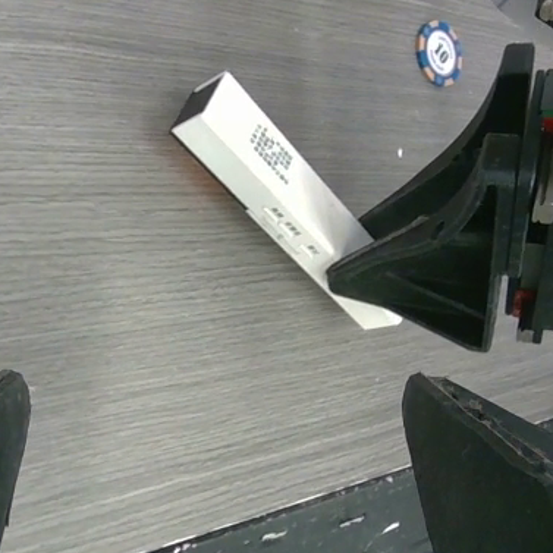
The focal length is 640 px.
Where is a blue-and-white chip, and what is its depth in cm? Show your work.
Position in the image: (440, 53)
Edges: (438, 21), (438, 87)
Apparent size = 87 − 21 = 66 px
Real size ≈ 4.1 cm
Depth = focal length × real size ÷ apparent size = 640 × 4.1 ÷ 66 = 39.8 cm
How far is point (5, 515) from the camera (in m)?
0.132
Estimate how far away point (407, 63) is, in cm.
38.1
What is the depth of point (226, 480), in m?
0.314
